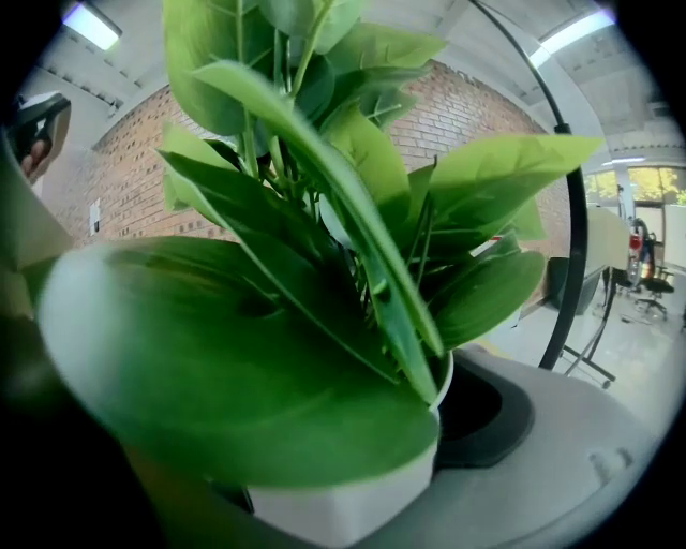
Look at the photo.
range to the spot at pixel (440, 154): 80 cm.
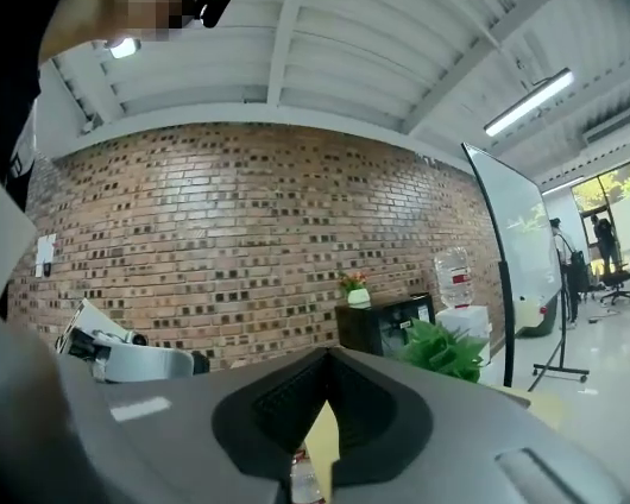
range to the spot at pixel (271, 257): 104 cm.
